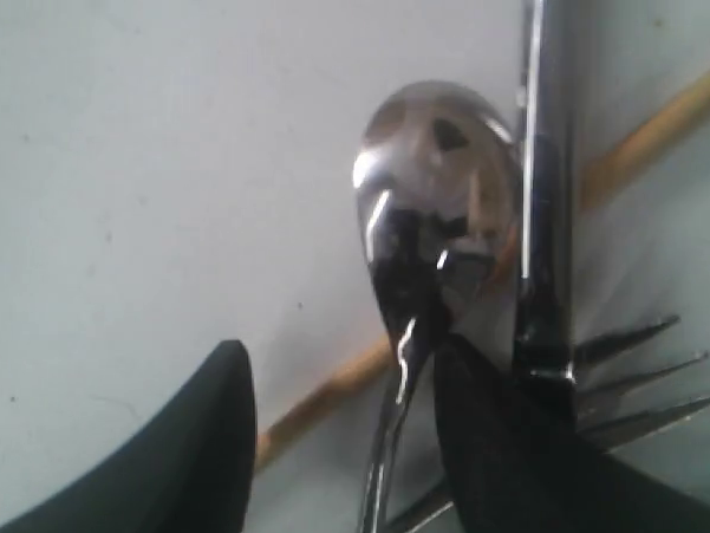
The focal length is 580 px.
> How distant is the wooden chopstick @ (332,396) from the gripper fingertips? Don't use digits.
ten millimetres
> The fork tines @ (639,378) is the target. How far do I shift sideways and vertically to align? Don't use digits.
right: sixty-three millimetres and up: eight millimetres
> To get my fingers lined up with the knife @ (545,177), which way and how far do I move sideways? Don't use digits.
right: forty-one millimetres
